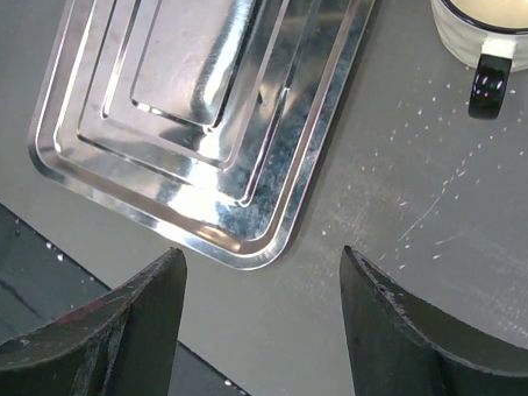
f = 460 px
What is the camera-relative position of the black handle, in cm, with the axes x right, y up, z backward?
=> (10.3, 5.9, -21.4)
